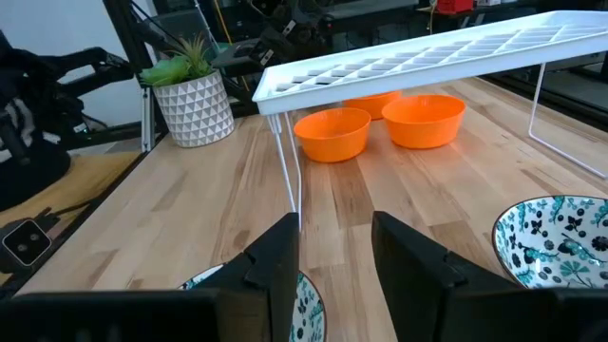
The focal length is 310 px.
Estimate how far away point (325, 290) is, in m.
0.27
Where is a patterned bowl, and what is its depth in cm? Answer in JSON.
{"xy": [549, 240], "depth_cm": 23.4}
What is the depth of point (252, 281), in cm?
6.0
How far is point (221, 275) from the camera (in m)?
0.06
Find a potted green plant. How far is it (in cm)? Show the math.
Pixel: (184, 81)
Endpoints: (171, 58), (212, 141)
Apparent size = √((212 − 171)² + (141 − 58)²) = 93 px
Physical size ≈ 17.6 cm
Depth = focal length × physical size ÷ apparent size = 310 × 17.6 ÷ 93 = 58.7 cm
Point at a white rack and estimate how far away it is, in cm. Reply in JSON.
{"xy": [490, 56], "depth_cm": 24.4}
